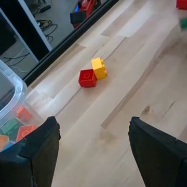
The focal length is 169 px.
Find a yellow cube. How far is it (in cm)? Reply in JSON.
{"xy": [98, 68], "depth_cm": 33.7}
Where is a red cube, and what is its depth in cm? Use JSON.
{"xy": [87, 78], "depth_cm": 34.7}
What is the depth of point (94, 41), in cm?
44.5
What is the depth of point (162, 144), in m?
0.069
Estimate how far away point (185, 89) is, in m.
0.282
